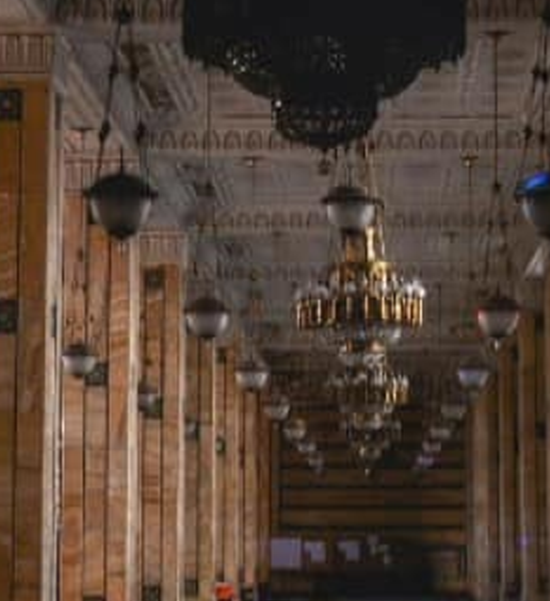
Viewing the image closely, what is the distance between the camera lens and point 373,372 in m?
24.8

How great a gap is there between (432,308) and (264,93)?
22.5 meters

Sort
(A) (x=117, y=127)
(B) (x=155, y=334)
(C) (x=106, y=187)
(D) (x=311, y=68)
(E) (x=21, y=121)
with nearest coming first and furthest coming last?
(D) (x=311, y=68), (C) (x=106, y=187), (E) (x=21, y=121), (A) (x=117, y=127), (B) (x=155, y=334)

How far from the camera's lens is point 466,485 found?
4066 centimetres

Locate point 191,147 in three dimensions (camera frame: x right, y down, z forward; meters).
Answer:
(-0.92, -1.69, 16.75)

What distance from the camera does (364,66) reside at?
5930mm

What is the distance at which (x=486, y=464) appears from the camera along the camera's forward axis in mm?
32234

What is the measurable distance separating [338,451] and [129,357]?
2547 centimetres

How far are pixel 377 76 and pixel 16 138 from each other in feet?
23.1

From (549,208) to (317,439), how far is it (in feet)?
107

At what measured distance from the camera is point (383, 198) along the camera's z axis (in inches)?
773

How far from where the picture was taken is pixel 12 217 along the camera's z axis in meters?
12.4

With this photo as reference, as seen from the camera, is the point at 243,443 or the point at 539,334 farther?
the point at 243,443

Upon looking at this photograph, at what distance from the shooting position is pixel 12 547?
12029 mm

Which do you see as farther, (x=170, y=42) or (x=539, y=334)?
(x=539, y=334)

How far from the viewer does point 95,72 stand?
14.3 meters

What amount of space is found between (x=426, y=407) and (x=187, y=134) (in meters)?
24.6

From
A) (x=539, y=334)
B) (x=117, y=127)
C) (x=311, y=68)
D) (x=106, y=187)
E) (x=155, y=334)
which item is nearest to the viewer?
(x=311, y=68)

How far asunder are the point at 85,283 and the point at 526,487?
9706 mm

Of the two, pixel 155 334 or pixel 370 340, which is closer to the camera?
pixel 370 340

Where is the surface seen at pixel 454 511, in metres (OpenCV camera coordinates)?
(5.06, 5.93, 41.25)

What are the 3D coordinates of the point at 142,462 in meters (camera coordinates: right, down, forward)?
(-1.82, 2.23, 20.41)

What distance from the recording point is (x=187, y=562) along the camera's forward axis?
81.2ft
